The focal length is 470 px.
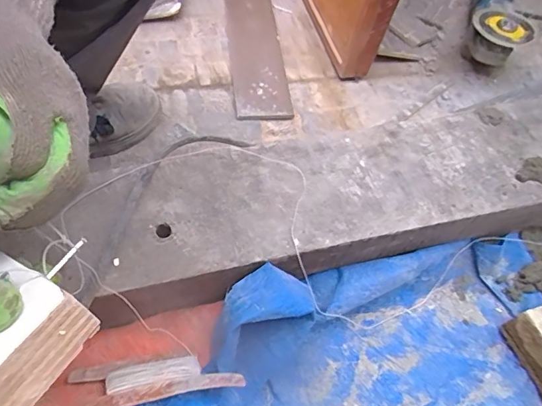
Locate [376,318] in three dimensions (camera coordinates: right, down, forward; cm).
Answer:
(12.0, 13.5, 56.6)

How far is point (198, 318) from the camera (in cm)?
50.4

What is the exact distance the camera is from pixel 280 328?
0.48 metres

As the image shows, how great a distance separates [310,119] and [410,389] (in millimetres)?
396

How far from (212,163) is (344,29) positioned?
38.3 centimetres

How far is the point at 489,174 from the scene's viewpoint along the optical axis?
1.858 ft

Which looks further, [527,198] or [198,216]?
[527,198]

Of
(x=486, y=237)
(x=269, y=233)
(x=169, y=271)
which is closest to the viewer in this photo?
(x=169, y=271)

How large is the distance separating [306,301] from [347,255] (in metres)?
0.08

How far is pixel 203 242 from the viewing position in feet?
1.52

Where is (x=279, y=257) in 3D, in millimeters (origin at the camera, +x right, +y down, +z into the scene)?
(6, 56, 477)

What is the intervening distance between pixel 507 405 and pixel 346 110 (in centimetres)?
44.2

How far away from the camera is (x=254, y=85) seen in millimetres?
741

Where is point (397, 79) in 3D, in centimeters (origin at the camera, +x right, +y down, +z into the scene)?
(19.8, -20.0, 79.7)

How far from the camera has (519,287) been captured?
1.991ft

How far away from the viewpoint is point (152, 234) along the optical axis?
0.46m

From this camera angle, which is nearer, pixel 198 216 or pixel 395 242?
pixel 198 216

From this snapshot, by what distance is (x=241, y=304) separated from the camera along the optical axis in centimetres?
44.9

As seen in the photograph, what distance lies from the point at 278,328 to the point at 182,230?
0.14 m

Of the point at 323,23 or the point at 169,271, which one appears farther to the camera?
the point at 323,23

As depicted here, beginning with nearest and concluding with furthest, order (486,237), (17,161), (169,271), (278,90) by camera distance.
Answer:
(17,161)
(169,271)
(486,237)
(278,90)

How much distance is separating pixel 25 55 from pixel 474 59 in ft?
2.48

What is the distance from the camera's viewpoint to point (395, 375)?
53.5 cm
